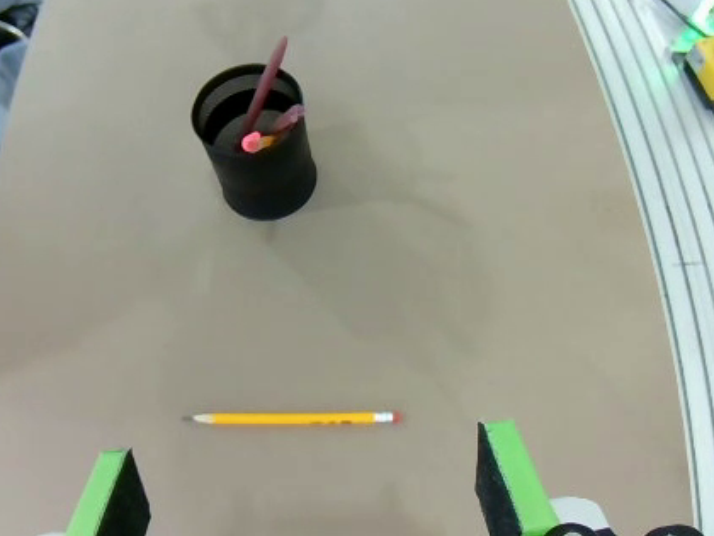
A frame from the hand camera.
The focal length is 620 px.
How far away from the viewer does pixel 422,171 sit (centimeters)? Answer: About 51.9 cm
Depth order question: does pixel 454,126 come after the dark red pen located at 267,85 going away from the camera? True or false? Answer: True
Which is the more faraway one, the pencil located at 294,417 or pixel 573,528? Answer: The pencil located at 294,417
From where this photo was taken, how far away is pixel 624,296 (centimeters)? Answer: About 46.8 cm
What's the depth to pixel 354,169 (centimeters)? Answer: About 52.2 cm
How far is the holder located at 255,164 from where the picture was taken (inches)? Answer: About 17.0 in
